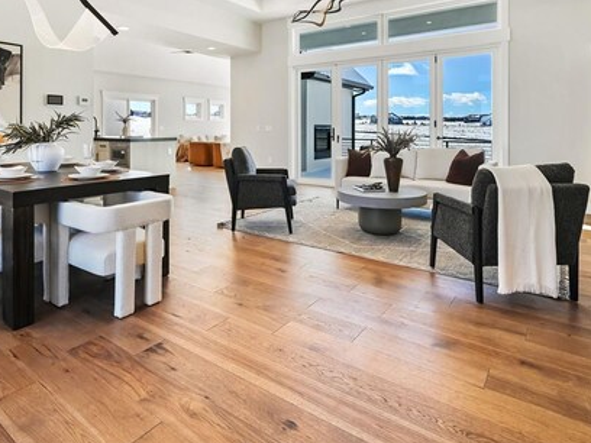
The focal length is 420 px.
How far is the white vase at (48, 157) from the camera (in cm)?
294.3
